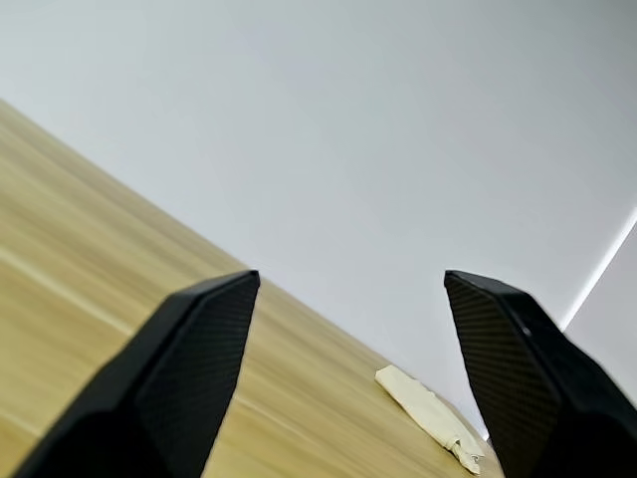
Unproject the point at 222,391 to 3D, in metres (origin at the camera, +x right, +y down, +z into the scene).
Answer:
(-0.027, 0.035, 0.080)

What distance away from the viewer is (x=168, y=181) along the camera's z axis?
55.3cm

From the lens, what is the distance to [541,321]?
63mm

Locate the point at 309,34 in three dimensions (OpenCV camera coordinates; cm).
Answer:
(-2.9, -39.4, 53.5)

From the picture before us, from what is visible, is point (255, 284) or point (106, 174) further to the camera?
point (106, 174)

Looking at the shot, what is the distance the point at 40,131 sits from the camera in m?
0.50

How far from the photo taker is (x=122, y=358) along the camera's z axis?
56 millimetres

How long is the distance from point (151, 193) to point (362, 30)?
1.582 ft

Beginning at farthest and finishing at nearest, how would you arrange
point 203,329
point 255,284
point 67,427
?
point 255,284 → point 203,329 → point 67,427

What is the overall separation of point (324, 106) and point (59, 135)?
46.7 cm

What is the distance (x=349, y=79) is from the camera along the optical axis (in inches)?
21.85

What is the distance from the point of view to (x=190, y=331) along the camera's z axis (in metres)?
0.06

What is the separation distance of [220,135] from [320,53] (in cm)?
23.3

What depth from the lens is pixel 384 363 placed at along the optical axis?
0.62 metres

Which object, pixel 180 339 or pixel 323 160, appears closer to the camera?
pixel 180 339

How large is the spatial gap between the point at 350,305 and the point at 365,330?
6.5 centimetres

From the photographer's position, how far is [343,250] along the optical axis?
0.61 m

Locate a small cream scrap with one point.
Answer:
(423,403)
